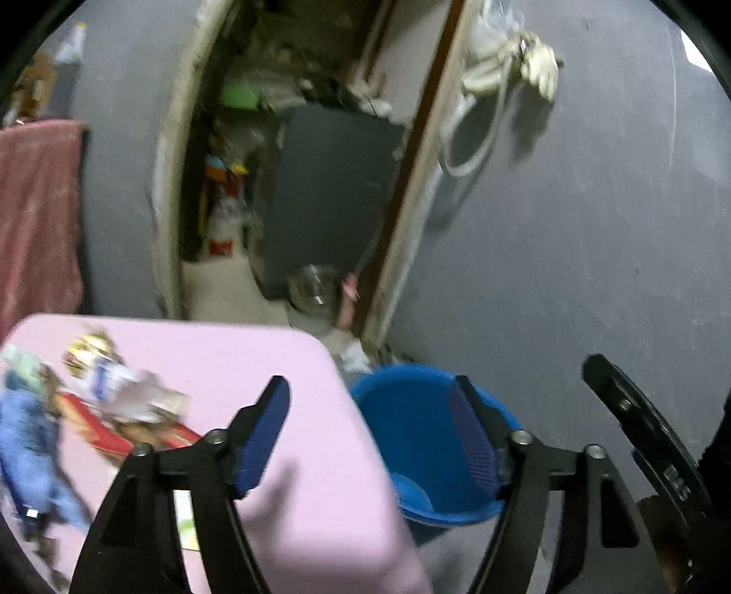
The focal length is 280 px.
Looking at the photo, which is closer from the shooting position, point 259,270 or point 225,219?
point 259,270

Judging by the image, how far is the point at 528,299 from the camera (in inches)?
24.66

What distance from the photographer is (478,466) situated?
3.04 inches

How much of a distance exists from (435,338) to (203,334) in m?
0.788

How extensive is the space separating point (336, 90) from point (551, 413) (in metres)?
1.352

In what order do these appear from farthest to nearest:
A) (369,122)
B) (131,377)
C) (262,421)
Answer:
(369,122)
(131,377)
(262,421)

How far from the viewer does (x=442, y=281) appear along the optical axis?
90.4 centimetres

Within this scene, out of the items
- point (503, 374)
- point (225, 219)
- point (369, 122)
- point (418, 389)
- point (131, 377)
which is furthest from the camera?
point (225, 219)

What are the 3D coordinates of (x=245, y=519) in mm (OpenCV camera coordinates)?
(-80, 139, 132)

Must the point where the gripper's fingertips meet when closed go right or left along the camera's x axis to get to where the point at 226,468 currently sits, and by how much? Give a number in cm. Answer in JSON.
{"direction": "left", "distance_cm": 4.0}

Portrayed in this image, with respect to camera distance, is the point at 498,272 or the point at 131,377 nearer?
the point at 131,377

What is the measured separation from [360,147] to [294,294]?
25.12 inches

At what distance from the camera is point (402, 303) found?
1013 mm

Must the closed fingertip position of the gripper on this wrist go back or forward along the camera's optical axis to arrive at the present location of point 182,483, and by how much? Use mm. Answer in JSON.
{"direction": "back", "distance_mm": 71}

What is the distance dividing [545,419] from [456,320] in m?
0.416

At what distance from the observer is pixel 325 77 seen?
4.612 feet

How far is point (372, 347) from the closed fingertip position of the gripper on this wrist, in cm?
96.6

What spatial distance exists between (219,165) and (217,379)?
1407mm

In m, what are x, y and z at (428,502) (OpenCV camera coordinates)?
(0.120, 0.377, 0.437)

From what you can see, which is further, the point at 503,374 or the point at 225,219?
the point at 225,219

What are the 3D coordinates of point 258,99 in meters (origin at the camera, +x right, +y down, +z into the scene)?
(-0.648, -1.248, 1.241)

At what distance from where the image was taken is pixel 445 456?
44.9 cm

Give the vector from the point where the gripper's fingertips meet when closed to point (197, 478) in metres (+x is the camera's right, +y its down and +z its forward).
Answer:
(-0.045, 0.011, -0.076)

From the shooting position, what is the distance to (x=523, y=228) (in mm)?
627

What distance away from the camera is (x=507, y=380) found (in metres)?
0.676

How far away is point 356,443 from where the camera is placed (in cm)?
21.4

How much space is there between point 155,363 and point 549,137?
888 millimetres
